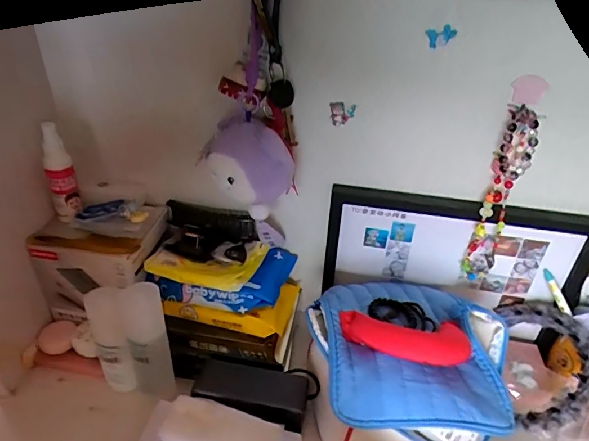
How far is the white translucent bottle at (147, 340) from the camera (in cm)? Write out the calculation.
Opposite edges: (138, 282), (159, 396)
Physical span ≈ 13.3 cm
Span in the image = sqrt((159 - 138)^2 + (396 - 282)^2) = 116 px
Focal length ≈ 450 px
Distance = focal length * physical span / span in the image = 450 * 13.3 / 116 = 51.6 cm
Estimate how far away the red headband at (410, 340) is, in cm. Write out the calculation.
Opposite edges: (341, 333), (471, 346)
Physical span ≈ 13.8 cm
Span in the image = sqrt((471 - 341)^2 + (346 - 333)^2) = 131 px
Distance = focal length * physical span / span in the image = 450 * 13.8 / 131 = 47.4 cm
